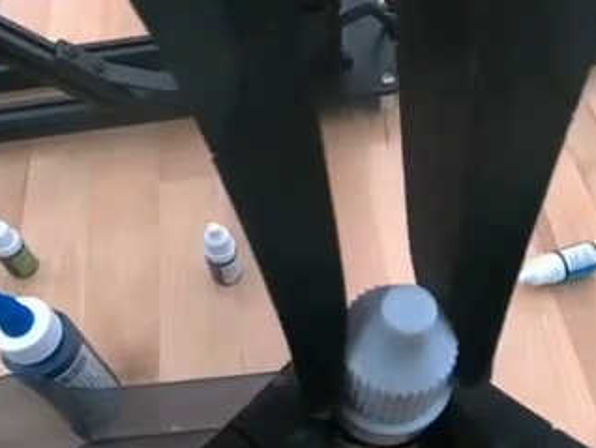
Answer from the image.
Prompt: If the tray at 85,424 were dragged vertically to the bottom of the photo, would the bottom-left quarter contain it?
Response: Yes.

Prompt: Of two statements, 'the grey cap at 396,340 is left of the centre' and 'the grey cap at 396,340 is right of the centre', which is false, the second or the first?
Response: The first.

